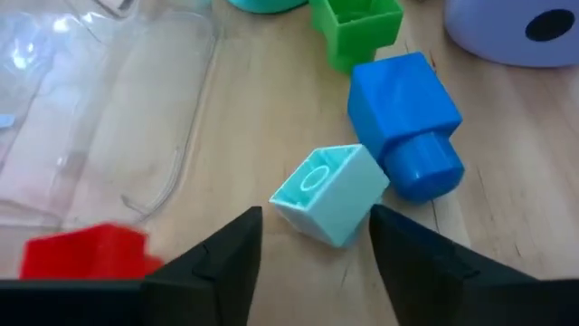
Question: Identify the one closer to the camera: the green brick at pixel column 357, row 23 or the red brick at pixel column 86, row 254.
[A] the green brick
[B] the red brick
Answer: B

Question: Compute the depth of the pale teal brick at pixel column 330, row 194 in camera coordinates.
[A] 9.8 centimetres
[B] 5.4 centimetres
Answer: A

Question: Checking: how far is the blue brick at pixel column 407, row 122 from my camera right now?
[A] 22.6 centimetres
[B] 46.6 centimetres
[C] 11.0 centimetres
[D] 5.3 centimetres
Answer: C

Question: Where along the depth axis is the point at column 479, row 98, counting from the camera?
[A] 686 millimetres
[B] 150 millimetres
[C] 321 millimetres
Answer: B

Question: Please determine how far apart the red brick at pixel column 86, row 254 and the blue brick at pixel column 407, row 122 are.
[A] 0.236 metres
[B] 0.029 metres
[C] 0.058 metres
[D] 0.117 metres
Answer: D

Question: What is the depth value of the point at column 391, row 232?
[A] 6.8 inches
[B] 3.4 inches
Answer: B

